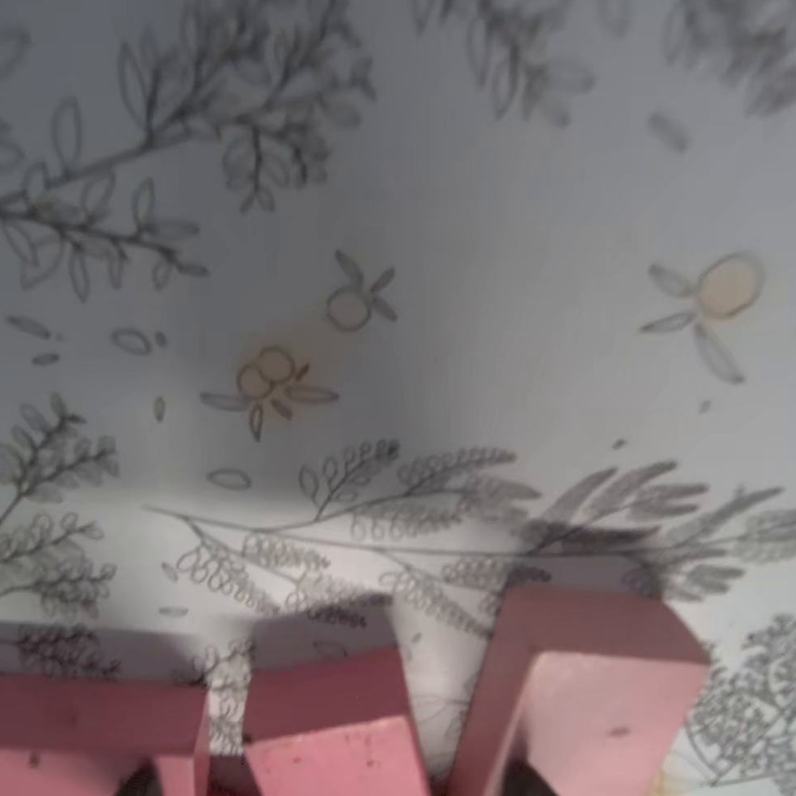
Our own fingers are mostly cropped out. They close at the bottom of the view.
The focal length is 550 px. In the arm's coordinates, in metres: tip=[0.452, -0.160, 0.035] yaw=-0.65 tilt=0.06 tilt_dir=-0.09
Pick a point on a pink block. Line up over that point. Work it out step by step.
Pink block: pixel (331, 727)
Spot straight below the gripper: (325, 787)
Gap right in the picture ≈ 0.000 m
Gap up in the picture ≈ 0.013 m
Picture right, in the arm's axes = (cos(yaw), sin(yaw)) = (cos(-0.65), sin(-0.65)) = (0.796, -0.605)
Picture up, in the arm's axes = (-sin(yaw), cos(yaw)) = (0.605, 0.796)
Move = gap right * picture right + gap up * picture up = 0.000 * (0.796, -0.605) + 0.013 * (0.605, 0.796) = (0.008, 0.010) m
New position = tip + move = (0.452, -0.160) + (0.008, 0.010) = (0.460, -0.150) m
Distance to move = sqrt(0.008^2 + 0.010^2) = 0.013 m
Already lined up (within 0.02 m)? 0.013 < 0.02, so yes
